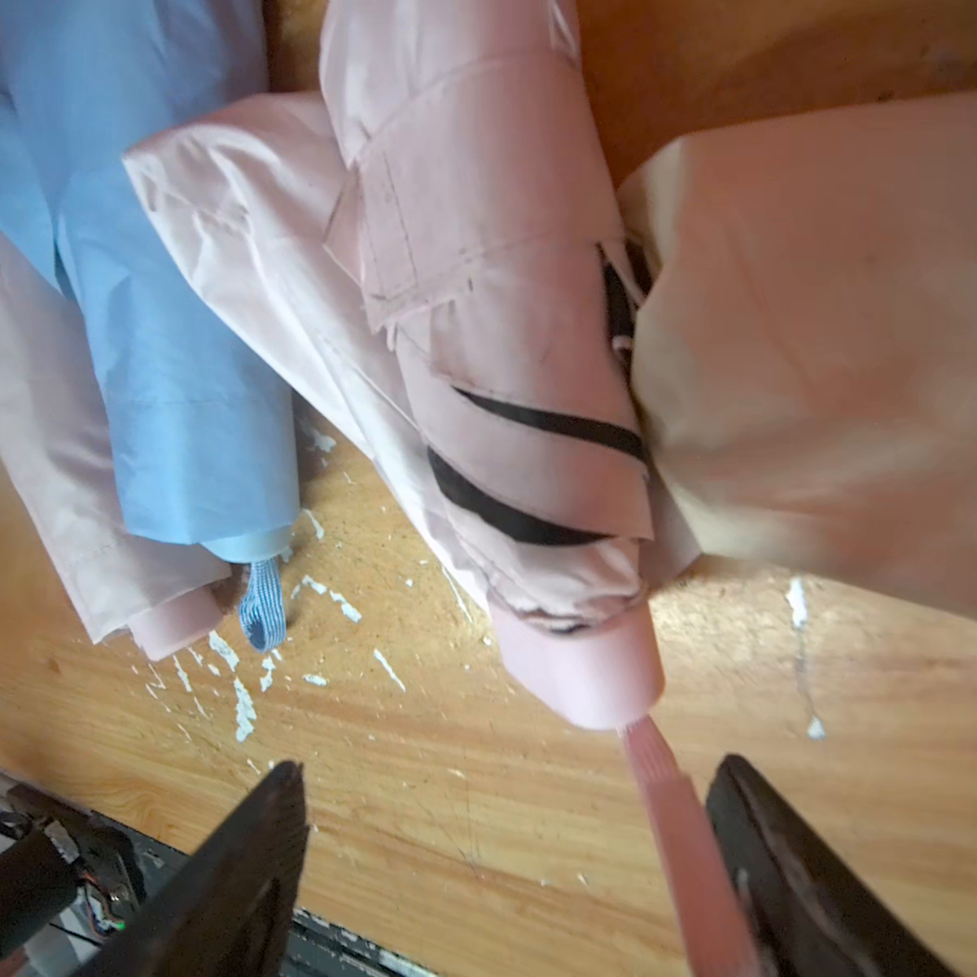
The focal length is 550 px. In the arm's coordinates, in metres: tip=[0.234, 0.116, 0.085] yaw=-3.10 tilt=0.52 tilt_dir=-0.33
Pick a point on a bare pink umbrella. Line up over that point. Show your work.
Bare pink umbrella: pixel (509, 380)
Where the gripper would land: (581, 687)
Error right in the picture: about -0.014 m
Error up in the picture: about 0.063 m
Picture right, in the arm's axes = (cos(yaw), sin(yaw)) = (cos(-3.10), sin(-3.10)) = (-0.999, -0.042)
Picture up, in the arm's axes = (-sin(yaw), cos(yaw)) = (0.042, -0.999)
Move = error right * picture right + error up * picture up = -0.014 * (-0.999, -0.042) + 0.063 * (0.042, -0.999) = (0.017, -0.062) m
Target = tip + move = (0.234, 0.116) + (0.017, -0.062) = (0.251, 0.054) m
Distance to move = sqrt(0.017^2 + (-0.062)^2) = 0.064 m
Already lined up (within 0.02 m)? 0.064 >= 0.02, so no
